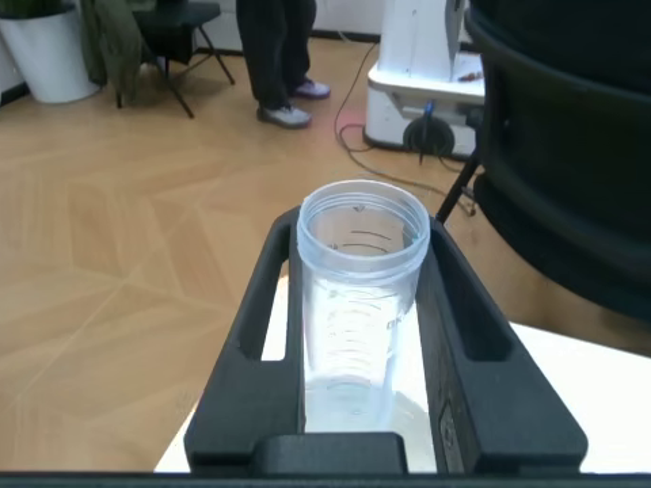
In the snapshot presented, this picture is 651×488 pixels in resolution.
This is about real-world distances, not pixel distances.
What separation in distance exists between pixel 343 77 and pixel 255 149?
0.852 metres

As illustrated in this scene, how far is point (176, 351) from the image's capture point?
1.112 m

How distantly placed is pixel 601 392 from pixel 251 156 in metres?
1.689

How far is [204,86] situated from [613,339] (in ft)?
7.098

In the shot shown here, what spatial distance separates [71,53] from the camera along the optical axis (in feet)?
6.955

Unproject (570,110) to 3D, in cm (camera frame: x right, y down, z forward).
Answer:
(32.7, -17.8, 58.5)

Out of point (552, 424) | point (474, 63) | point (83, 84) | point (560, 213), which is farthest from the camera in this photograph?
point (83, 84)

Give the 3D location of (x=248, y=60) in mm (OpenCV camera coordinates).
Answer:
(-322, -772, 1828)

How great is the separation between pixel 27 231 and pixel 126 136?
2.198ft

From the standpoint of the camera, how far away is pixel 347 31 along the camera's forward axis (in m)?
2.893

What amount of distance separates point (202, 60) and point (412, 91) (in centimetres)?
153.4

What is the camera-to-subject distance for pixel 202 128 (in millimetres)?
1999

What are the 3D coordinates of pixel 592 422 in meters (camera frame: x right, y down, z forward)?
(0.143, 0.096, 0.236)

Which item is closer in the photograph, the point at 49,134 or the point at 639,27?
the point at 639,27

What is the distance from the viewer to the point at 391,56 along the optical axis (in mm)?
1671

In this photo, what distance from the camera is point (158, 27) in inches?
75.68

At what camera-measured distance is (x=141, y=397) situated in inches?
39.97

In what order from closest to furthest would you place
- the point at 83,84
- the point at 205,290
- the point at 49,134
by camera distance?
1. the point at 205,290
2. the point at 49,134
3. the point at 83,84

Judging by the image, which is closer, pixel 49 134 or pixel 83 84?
pixel 49 134

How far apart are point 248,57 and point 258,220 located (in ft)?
2.531

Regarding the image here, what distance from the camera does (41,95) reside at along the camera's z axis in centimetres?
222.9

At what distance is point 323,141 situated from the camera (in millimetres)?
1898

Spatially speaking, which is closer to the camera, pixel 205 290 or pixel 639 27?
pixel 639 27
